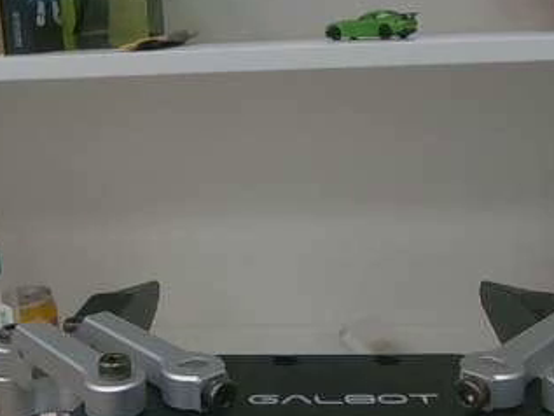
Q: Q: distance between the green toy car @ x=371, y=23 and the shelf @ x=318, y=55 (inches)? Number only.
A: 3.1
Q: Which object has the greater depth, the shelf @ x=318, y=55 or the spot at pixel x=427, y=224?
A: spot at pixel x=427, y=224
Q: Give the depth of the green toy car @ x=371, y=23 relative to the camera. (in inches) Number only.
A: 22.6
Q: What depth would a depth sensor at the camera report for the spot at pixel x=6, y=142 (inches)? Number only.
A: 32.3
